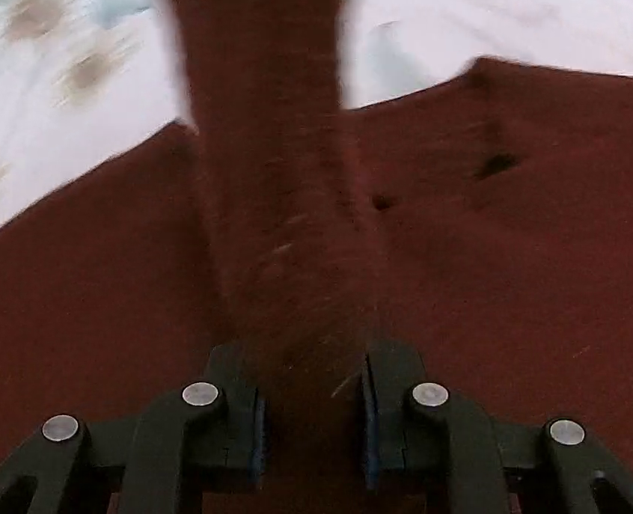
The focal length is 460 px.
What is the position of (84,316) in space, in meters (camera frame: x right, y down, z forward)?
(-0.076, 0.022, 0.137)

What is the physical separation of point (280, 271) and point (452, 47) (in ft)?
0.527

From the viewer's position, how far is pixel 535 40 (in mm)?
207

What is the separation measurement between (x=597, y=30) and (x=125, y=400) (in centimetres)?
29.4

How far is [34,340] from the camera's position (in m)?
0.135

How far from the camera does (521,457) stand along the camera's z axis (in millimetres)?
69

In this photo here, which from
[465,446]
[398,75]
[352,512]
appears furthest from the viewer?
[398,75]

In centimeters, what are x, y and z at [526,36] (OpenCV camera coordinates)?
(11.6, -11.6, 20.9)

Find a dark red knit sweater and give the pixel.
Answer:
(568, 219)

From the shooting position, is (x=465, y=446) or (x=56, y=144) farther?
(x=56, y=144)

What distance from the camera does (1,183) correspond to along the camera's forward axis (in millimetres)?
195

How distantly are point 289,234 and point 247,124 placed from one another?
0.114 ft

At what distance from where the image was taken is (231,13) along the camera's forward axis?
0.127 metres

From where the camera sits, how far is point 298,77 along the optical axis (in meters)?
0.129

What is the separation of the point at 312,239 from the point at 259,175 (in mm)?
23

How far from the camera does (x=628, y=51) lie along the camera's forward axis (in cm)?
20.1

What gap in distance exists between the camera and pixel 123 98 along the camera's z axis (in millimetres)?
208
